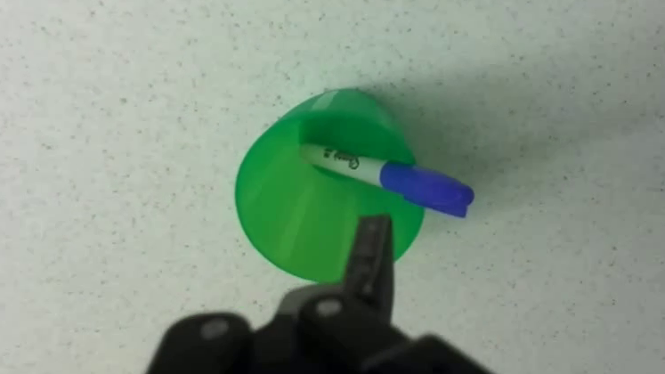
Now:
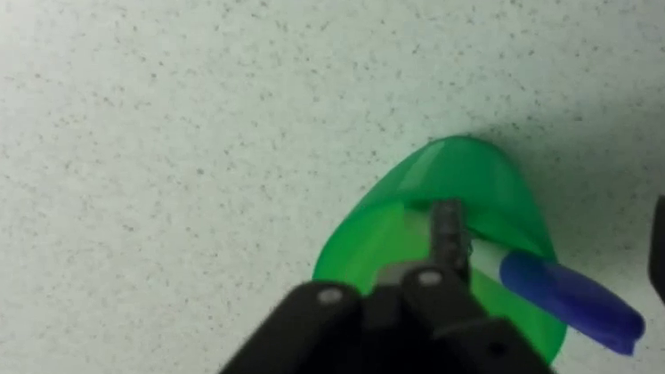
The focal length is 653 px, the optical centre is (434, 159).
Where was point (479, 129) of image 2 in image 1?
[365, 85]
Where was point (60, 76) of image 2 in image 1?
[2, 3]
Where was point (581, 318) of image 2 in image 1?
[434, 196]
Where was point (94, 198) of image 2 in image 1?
[17, 116]
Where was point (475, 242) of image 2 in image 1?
[361, 159]
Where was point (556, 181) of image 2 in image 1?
[420, 131]
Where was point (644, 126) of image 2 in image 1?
[486, 94]
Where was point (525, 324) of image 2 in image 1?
[393, 217]
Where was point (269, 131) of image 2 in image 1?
[190, 70]
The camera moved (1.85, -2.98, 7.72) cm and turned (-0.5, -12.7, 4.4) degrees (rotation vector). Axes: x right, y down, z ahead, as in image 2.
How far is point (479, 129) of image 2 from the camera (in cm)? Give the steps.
In image 1: (365, 85)
Lens distortion: small
With the camera's turn undone = (365, 85) rotated by (0.5, 12.7, -4.4) degrees = (504, 79)
Parallax in y = 79 − 129 = -50 px
Pixels from centre = 79 − 159 = -80 px
Depth = (focal length × move down − pixels from centre × move ahead) ÷ parallax = (653 × (-2.98) − (-80) × 7.72) ÷ (-50) = (-1945.94 − (-617.6)) ÷ (-50) = -1328.34 ÷ (-50) = 26.6 cm
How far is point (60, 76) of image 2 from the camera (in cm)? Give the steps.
In image 1: (2, 3)
Lens distortion: small
With the camera's turn undone = (2, 3) rotated by (0.5, 12.7, -4.4) degrees = (176, 39)
Parallax in x = 176 − 60 = 116 px
Pixels from centre = 176 − 434 = -258 px
Depth = (focal length × move right − pixels from centre × move ahead) ÷ parallax = (653 × 1.85 − (-258) × 7.72) ÷ 116 = (1208.05 − (-1991.76)) ÷ 116 = 3199.81 ÷ 116 = 27.6 cm
